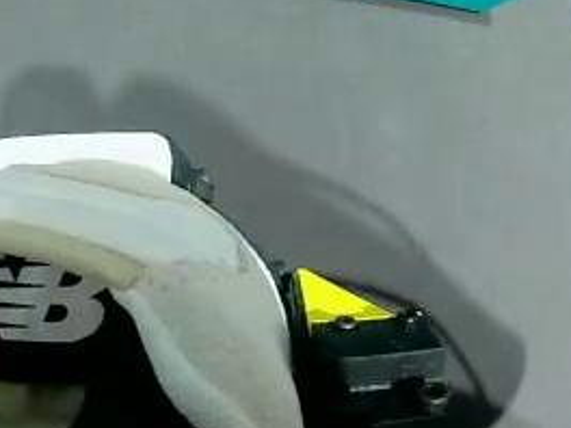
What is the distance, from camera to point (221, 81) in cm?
33.3

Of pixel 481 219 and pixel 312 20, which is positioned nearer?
pixel 312 20

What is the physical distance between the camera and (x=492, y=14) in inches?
18.01

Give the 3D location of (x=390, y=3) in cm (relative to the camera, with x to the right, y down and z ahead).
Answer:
(10.3, -19.8, 39.7)

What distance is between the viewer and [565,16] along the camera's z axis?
0.531 meters

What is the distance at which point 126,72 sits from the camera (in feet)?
0.998

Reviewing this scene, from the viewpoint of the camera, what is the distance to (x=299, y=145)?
359mm

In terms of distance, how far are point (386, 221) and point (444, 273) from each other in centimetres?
8.8

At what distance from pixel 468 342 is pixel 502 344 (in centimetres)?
5.9

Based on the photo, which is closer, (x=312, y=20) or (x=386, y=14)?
(x=312, y=20)

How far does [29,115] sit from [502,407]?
1.823ft

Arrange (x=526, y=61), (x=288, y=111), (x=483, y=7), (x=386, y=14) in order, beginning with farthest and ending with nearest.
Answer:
(x=526, y=61) > (x=483, y=7) > (x=386, y=14) > (x=288, y=111)

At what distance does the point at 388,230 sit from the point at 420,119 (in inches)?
4.25

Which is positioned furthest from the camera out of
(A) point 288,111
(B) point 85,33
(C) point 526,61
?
(C) point 526,61

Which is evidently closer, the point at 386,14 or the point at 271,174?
the point at 271,174

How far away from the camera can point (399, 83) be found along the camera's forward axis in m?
0.399

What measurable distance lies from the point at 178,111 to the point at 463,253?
301mm

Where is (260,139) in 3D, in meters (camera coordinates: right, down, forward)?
(-0.019, -0.057, 0.346)

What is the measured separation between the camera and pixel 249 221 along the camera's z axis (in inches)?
13.56

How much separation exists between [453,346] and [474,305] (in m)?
0.047

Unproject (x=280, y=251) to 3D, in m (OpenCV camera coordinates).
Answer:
(-0.004, 0.029, 0.354)

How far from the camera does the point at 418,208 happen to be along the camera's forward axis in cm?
40.8

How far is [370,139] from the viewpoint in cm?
38.6
